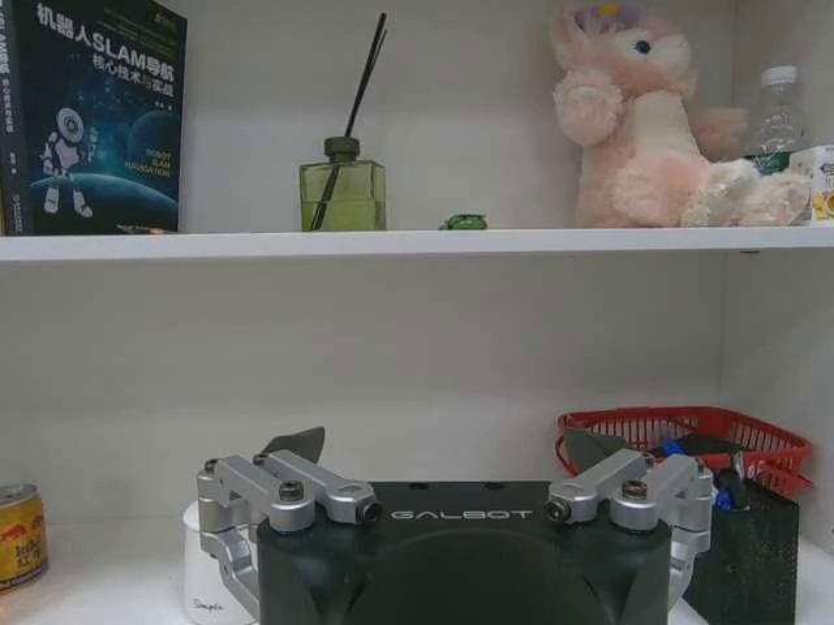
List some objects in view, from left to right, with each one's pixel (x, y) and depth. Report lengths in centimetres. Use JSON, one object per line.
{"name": "blue book", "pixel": [91, 91], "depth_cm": 48.9}
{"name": "white mug", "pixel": [207, 600], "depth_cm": 44.8}
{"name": "green glass diffuser bottle", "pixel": [343, 193], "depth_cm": 57.8}
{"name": "small green figurine", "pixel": [458, 222], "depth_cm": 52.1}
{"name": "pink plush toy", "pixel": [624, 94], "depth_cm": 55.0}
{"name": "black pen holder", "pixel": [748, 574], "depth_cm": 43.0}
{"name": "red plastic basket", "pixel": [774, 456], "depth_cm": 52.7}
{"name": "clear plastic bottle", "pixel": [778, 128], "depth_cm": 55.1}

